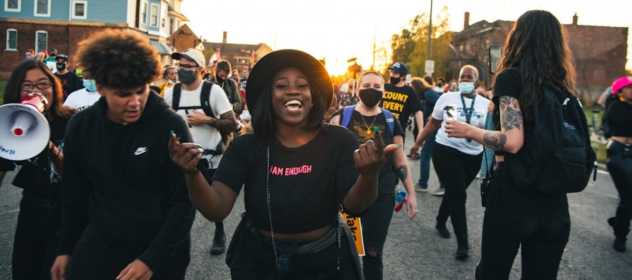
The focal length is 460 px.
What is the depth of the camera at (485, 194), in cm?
313.7
